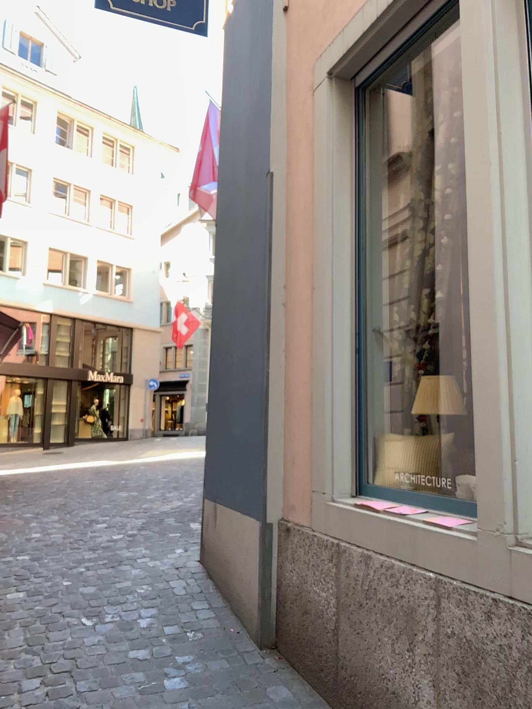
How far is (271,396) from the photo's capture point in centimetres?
309

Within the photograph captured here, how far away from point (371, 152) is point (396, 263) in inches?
21.6

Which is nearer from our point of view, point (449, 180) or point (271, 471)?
point (449, 180)

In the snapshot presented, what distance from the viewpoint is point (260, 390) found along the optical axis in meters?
3.24

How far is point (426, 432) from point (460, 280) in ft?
2.26

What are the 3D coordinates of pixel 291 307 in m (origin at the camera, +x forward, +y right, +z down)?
(3.05, 0.12, -0.23)

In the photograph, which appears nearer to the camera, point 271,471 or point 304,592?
point 304,592

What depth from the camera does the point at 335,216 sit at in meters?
2.86

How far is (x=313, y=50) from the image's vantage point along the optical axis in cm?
307

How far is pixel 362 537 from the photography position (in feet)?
7.72

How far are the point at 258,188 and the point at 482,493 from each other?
2285 mm

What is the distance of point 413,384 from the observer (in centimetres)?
285

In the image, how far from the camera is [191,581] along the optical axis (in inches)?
145

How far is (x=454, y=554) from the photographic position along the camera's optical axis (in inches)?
73.6

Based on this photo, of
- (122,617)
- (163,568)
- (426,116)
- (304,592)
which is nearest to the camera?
(304,592)

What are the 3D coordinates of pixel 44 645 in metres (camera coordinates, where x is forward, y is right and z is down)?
(2.86, -1.06, 1.40)

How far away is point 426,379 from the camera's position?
2.48 m

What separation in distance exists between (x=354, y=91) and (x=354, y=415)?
1566 mm

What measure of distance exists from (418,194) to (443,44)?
2.18 feet

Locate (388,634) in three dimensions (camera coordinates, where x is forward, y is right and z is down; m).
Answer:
(2.11, 0.43, 0.99)

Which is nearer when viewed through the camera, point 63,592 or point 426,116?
point 426,116

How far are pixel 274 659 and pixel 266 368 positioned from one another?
140 cm

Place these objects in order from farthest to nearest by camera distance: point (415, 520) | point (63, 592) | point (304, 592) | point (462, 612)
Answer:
point (63, 592) > point (304, 592) > point (415, 520) > point (462, 612)
